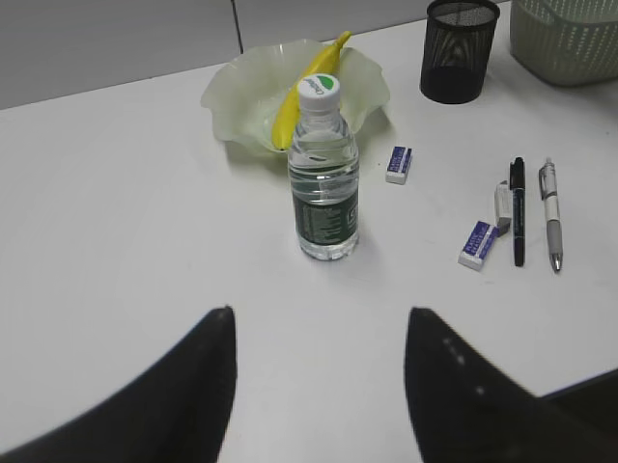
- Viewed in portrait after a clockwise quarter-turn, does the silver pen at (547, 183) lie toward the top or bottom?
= bottom
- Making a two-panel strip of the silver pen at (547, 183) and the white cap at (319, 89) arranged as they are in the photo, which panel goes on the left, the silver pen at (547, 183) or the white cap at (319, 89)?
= the white cap
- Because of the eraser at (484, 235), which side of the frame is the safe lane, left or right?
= left
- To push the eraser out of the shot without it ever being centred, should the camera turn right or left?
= left
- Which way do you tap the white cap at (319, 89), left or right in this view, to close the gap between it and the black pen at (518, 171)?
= right
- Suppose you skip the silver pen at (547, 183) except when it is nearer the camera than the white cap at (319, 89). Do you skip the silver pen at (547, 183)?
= yes
